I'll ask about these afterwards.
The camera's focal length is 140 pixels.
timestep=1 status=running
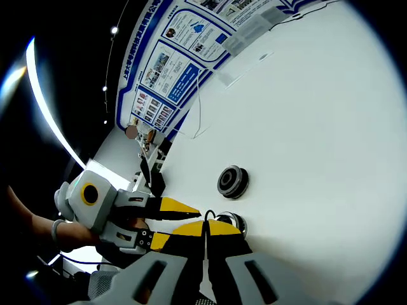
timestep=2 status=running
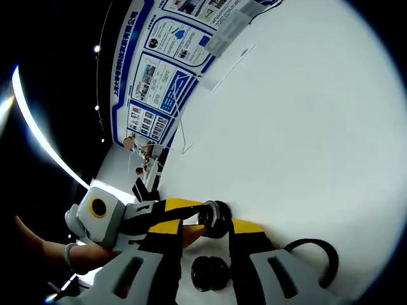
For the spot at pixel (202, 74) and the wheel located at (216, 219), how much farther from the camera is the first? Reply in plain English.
From the viewpoint, the spot at pixel (202, 74) is farther than the wheel located at (216, 219) by approximately 181.4 cm.
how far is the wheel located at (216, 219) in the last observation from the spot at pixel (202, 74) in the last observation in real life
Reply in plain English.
The spot at pixel (202, 74) in the last observation and the wheel located at (216, 219) in the last observation sit about 231.1 cm from each other.
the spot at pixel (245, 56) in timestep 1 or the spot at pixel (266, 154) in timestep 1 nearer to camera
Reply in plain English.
Of the spot at pixel (245, 56) in timestep 1 and the spot at pixel (266, 154) in timestep 1, the lower depth value goes to the spot at pixel (266, 154) in timestep 1.
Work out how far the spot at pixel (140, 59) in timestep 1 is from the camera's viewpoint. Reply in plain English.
The camera sees the spot at pixel (140, 59) in timestep 1 at a depth of 185.1 cm.
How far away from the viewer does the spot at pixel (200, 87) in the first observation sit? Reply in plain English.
The z-distance from the camera to the spot at pixel (200, 87) in the first observation is 228.7 cm.
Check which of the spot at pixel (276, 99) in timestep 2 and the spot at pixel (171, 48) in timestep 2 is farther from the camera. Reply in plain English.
Comparing how far the spot at pixel (276, 99) in timestep 2 and the spot at pixel (171, 48) in timestep 2 are from the camera, the farther is the spot at pixel (171, 48) in timestep 2.
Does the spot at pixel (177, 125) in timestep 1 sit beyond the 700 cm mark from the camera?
No.
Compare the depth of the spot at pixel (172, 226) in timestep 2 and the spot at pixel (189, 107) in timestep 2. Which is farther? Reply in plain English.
Of the spot at pixel (172, 226) in timestep 2 and the spot at pixel (189, 107) in timestep 2, the more distant from the viewpoint is the spot at pixel (189, 107) in timestep 2.
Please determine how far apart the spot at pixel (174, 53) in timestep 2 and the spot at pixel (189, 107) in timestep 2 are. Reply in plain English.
The actual distance between the spot at pixel (174, 53) in timestep 2 and the spot at pixel (189, 107) in timestep 2 is close to 155.8 cm.
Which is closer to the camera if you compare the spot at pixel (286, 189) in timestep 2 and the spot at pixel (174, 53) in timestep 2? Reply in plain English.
Of the spot at pixel (286, 189) in timestep 2 and the spot at pixel (174, 53) in timestep 2, the one in front from the camera's view is the spot at pixel (286, 189) in timestep 2.
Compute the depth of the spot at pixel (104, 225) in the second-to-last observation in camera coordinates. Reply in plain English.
From where the picture was taken, the spot at pixel (104, 225) in the second-to-last observation is about 12.3 cm away.
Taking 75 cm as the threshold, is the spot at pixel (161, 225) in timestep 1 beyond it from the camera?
No.
